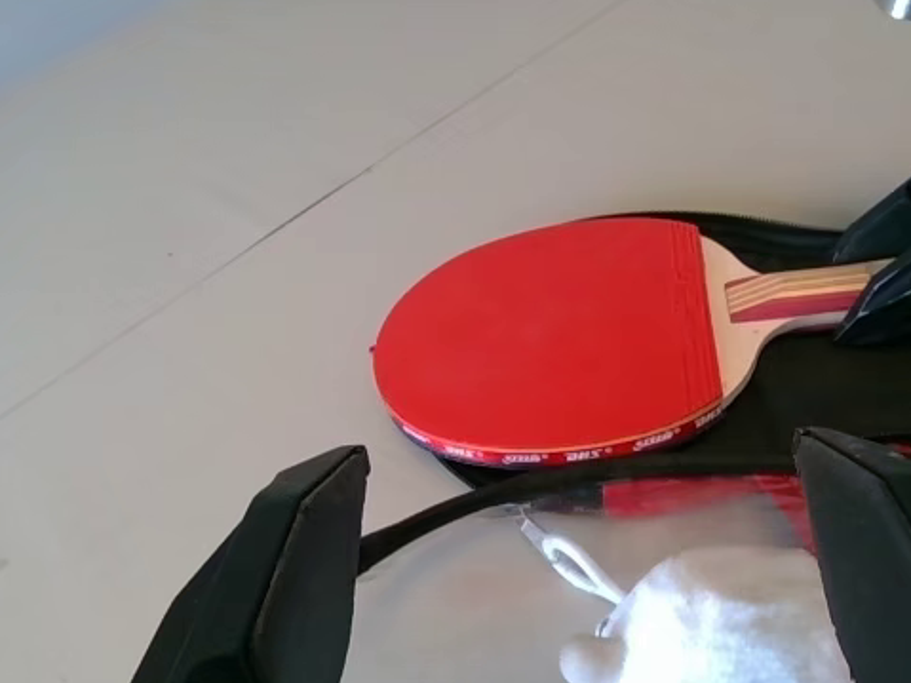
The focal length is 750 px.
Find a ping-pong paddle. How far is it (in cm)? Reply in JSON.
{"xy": [586, 339], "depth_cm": 31.4}
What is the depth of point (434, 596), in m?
0.27
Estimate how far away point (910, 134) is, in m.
0.39
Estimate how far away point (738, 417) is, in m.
0.29
